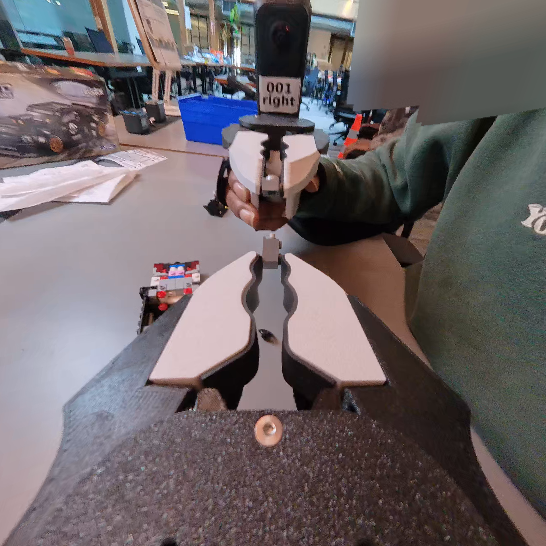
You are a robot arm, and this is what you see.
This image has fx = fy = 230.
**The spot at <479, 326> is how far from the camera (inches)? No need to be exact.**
It's roughly 8 inches from the lens.

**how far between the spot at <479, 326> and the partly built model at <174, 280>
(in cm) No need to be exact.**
Around 28 centimeters, point to point.

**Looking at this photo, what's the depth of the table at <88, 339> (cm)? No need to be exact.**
Around 20 centimeters.

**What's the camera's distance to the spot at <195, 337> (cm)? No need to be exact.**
7 centimeters or so.

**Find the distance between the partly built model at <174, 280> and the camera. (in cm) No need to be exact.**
The camera is 24 centimeters from the partly built model at <174, 280>.

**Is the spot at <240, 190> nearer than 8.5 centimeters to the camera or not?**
No.

